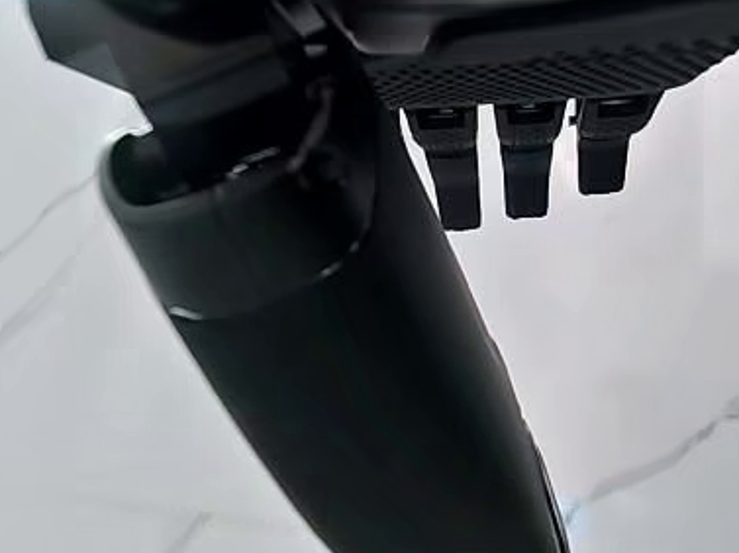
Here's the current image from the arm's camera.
**Could you estimate how far the point at 155,322 is from the camera (cm)? Return JSON.**
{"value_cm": 68.1}

**Tell me the distance from the viewpoint to the point at 345,391. (in cm) Return JSON.**
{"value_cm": 7.0}

**Looking at this photo, what's the depth of the point at 457,269 (cm)? Return JSON.**
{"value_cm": 7.6}

**What's the depth to the point at 396,412 (cm)? Return JSON.**
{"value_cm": 7.2}

**How far off is the point at 396,412 from the point at 457,269 (cm)? Return JSON.**
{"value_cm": 2.0}

**How far is the point at 104,175 from me, looking through this camera (cm)? Return JSON.**
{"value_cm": 6.4}

